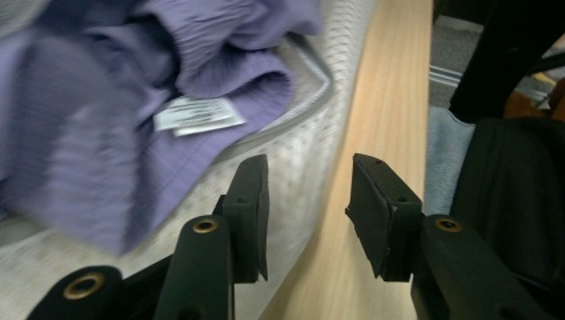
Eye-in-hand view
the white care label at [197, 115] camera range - 121 millimetres
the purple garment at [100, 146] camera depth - 115 millimetres
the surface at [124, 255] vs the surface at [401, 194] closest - The surface at [401, 194]
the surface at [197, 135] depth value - 119 millimetres
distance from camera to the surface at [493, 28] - 292 millimetres
